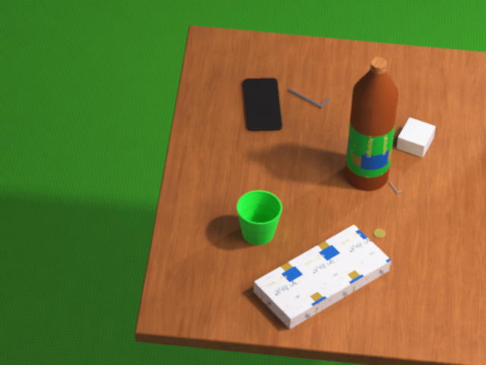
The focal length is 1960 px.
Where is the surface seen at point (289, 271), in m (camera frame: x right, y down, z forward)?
(0.088, 0.167, 3.719)

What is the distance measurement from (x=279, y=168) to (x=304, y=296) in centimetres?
36.1

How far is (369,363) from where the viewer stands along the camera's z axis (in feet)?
11.95

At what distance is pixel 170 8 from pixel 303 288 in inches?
81.74

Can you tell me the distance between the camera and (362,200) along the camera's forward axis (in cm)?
389.0

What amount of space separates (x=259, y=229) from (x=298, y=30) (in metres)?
1.90

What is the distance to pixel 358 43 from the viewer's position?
419.6 cm

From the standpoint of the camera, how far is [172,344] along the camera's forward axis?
12.013 ft

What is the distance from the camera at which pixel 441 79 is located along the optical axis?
4129mm

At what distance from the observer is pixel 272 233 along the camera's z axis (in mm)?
3791

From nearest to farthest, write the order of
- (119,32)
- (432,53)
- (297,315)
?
1. (297,315)
2. (432,53)
3. (119,32)

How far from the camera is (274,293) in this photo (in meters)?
3.68

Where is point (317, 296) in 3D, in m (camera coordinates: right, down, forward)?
(0.140, 0.213, 3.679)

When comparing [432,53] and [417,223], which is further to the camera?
[432,53]

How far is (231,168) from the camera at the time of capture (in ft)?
12.92

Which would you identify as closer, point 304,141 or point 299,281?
point 299,281

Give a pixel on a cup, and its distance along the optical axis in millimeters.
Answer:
(259, 216), 3831 millimeters

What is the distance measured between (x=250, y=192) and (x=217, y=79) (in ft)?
1.31

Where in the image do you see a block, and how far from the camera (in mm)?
[415, 137], 3962 mm
